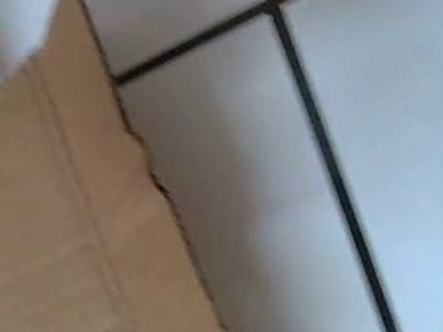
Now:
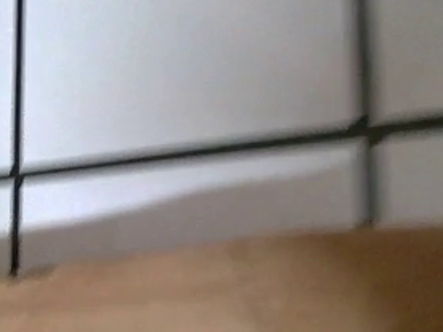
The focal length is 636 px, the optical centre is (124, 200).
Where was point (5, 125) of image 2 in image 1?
out of view
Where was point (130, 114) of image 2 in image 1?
out of view
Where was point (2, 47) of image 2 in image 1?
out of view
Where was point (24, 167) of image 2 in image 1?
out of view
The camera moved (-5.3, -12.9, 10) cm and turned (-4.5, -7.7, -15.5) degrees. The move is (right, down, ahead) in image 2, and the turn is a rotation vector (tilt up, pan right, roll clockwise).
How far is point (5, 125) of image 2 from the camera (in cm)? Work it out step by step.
In image 1: out of view, so can't triangulate
Depth ~ 19.0 cm
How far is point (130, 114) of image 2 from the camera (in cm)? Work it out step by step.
In image 1: out of view, so can't triangulate
Depth ~ 16.2 cm
